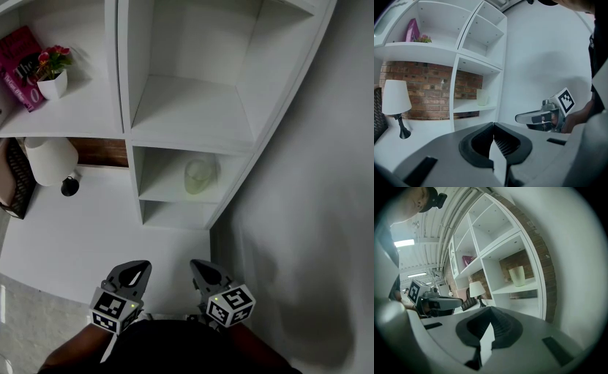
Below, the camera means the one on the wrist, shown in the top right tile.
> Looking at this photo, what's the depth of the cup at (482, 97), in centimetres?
About 34.5 cm.
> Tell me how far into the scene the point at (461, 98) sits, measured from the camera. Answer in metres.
About 0.533 m.
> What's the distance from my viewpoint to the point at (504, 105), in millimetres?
About 600 mm.
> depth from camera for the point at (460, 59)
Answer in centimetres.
About 24.2 cm.
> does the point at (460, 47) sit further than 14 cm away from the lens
Yes.
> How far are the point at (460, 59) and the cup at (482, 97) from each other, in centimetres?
About 22.6 cm.
